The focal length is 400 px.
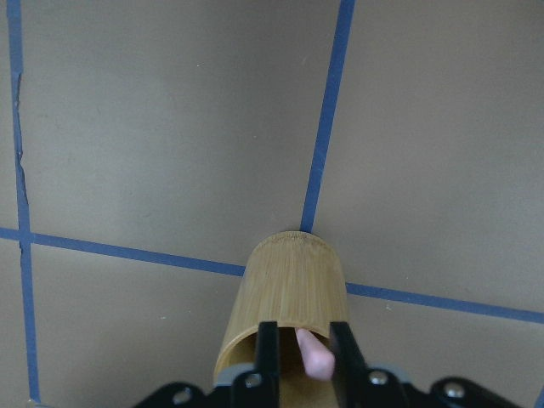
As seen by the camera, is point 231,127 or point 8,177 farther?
point 8,177

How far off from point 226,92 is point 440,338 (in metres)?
0.276

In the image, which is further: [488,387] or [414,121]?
[488,387]

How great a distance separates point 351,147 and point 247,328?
160mm

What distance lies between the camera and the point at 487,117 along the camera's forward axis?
0.287m

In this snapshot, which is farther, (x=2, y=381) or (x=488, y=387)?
(x=2, y=381)

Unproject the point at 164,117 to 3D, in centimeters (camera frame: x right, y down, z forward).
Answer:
(-8.4, -6.6, 30.4)

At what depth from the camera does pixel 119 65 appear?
0.966ft

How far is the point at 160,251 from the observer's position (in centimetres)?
34.0

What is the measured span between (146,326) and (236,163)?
0.586ft

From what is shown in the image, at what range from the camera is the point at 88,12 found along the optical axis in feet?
0.933

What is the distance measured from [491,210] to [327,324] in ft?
0.593

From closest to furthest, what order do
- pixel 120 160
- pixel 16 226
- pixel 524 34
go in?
1. pixel 524 34
2. pixel 120 160
3. pixel 16 226

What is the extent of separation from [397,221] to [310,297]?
0.123 meters

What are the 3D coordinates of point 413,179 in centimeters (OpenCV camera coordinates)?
(10.8, -1.9, 30.5)

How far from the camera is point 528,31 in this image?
0.267m

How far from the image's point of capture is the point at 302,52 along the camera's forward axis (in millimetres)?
282

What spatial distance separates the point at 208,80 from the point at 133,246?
15.4 cm

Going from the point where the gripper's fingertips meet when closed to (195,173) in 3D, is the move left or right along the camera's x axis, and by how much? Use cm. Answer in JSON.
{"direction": "left", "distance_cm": 7.5}

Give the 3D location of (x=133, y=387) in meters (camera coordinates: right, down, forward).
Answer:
(-0.139, 0.181, 0.389)

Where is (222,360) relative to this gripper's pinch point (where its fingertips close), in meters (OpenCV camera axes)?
(-0.040, 0.027, 0.054)

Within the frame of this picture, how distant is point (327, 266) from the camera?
281 millimetres

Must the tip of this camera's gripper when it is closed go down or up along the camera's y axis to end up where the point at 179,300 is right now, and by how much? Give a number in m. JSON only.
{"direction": "down", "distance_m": 0.029}

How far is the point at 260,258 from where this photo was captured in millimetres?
294

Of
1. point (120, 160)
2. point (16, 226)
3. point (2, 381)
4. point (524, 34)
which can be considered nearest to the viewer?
point (524, 34)

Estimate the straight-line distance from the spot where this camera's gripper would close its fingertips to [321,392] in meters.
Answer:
0.112

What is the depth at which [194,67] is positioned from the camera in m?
0.291
